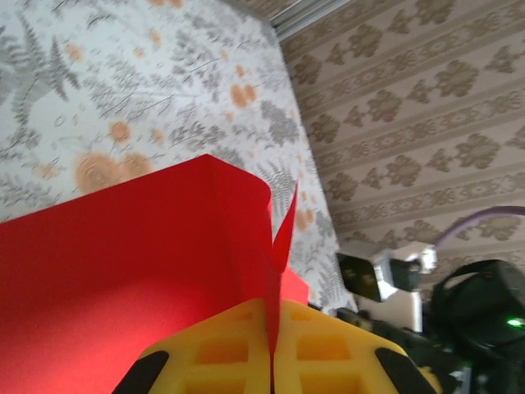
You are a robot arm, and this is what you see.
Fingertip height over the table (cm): 21.8
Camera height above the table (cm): 27.6
